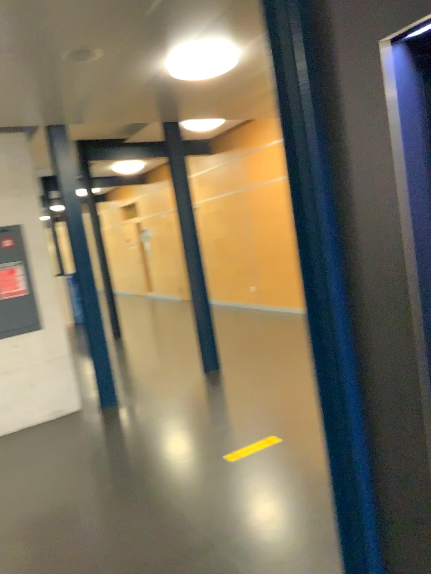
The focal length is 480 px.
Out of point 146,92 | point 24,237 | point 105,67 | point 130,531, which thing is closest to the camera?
point 130,531

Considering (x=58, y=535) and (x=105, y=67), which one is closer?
(x=58, y=535)

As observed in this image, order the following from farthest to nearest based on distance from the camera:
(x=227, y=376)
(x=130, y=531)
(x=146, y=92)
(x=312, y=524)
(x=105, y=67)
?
(x=227, y=376), (x=146, y=92), (x=105, y=67), (x=130, y=531), (x=312, y=524)

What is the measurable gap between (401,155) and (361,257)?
335 mm

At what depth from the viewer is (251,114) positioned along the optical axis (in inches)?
188

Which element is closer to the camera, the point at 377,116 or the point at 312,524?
the point at 377,116

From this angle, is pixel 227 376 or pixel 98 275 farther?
pixel 227 376

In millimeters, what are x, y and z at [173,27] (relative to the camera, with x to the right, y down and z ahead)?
(-220, -1342, 2537)

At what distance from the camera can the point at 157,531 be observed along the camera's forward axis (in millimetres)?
2430

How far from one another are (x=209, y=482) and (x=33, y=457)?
1530 millimetres

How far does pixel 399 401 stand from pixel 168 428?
2557 mm

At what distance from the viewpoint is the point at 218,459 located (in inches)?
121

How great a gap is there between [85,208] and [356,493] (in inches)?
134

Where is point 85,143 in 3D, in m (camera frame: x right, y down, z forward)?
(-1.22, -1.30, 4.55)

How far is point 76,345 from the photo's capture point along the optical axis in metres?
4.54

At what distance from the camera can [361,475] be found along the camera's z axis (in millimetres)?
1676

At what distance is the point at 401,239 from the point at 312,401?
2718 millimetres

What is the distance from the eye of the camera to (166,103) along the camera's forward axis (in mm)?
3930

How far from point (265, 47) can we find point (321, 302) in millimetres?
2054

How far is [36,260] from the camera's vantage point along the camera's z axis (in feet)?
14.1

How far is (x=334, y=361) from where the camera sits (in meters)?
1.64

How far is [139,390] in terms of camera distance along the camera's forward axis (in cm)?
474

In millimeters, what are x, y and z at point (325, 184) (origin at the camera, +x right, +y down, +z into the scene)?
(355, -310, 1534)
